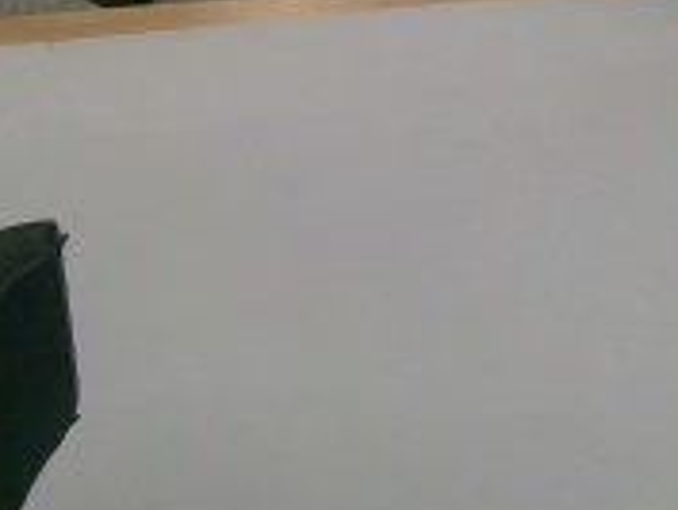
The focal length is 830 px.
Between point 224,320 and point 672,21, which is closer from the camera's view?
point 224,320

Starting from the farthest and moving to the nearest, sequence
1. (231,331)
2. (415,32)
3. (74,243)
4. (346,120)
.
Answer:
(415,32), (346,120), (74,243), (231,331)

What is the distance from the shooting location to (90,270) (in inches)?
10.13

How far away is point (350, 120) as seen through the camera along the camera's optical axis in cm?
35.1

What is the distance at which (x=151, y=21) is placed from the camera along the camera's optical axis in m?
0.49

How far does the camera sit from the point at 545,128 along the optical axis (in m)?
0.36

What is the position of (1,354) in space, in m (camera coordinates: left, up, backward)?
(0.031, -0.009, -0.080)

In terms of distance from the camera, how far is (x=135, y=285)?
253mm

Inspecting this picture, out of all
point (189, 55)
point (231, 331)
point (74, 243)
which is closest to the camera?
point (231, 331)

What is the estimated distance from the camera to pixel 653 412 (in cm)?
22.0

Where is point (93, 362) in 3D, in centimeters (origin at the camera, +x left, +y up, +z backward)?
(6.5, -2.8, -22.5)

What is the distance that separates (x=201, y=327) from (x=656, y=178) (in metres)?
0.20

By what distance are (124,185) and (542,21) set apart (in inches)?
11.21

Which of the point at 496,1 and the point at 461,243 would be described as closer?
the point at 461,243

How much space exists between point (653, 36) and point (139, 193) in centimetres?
32.2

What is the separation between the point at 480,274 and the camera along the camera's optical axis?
0.876ft

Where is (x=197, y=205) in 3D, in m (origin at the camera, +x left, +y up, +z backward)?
(0.049, 0.018, -0.292)

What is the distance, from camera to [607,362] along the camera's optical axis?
23.6cm

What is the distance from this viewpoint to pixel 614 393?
225mm

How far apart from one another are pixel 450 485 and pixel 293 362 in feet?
0.18

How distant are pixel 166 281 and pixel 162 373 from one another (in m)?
0.04

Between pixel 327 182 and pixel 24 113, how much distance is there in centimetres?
13.0

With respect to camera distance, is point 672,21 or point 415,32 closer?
point 415,32
